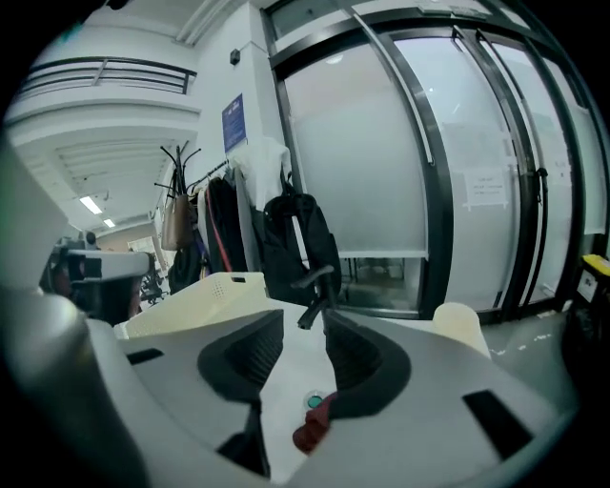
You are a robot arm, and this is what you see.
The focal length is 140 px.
- point (225, 151) z-depth: 1004mm
- line length point (204, 165) to point (352, 214): 1526mm
- lens-to-point (274, 233) distance: 574mm
- deeper object, point (204, 165) vs point (250, 149): point (204, 165)
- point (274, 233) distance from point (225, 151): 1009mm
- range to point (433, 220): 711mm
